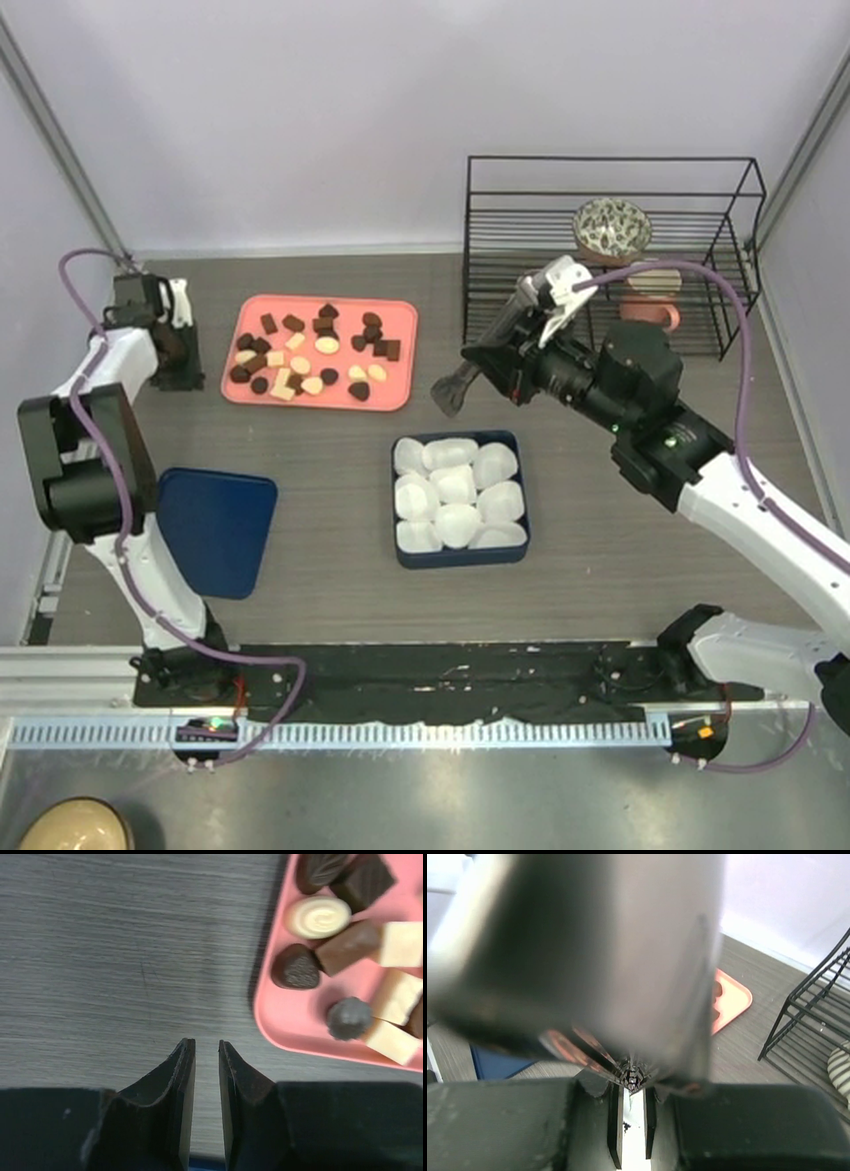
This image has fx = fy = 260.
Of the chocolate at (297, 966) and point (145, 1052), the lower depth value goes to the chocolate at (297, 966).
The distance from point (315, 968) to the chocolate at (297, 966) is 1 cm.
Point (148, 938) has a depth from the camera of 17 cm.
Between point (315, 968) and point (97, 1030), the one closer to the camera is point (315, 968).
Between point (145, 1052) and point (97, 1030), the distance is 4 cm.
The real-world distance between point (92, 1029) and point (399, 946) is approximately 21 cm.
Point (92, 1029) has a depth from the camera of 19 cm.
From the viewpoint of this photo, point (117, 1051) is 19 cm away.
